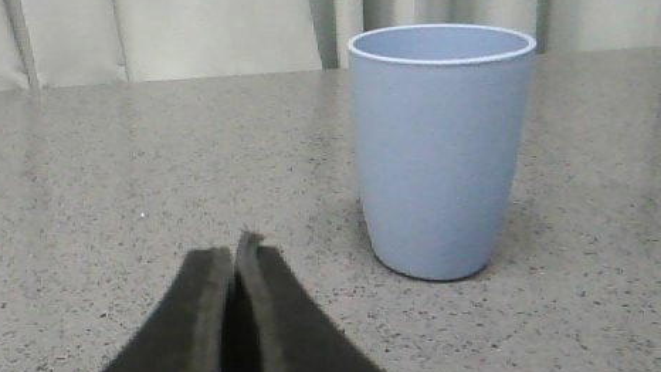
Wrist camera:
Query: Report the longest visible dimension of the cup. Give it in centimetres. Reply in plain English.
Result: Roughly 12.0 centimeters.
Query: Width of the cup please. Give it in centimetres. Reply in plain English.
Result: The cup: about 6.6 centimeters.
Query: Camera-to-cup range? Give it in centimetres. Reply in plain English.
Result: Roughly 27.0 centimeters.
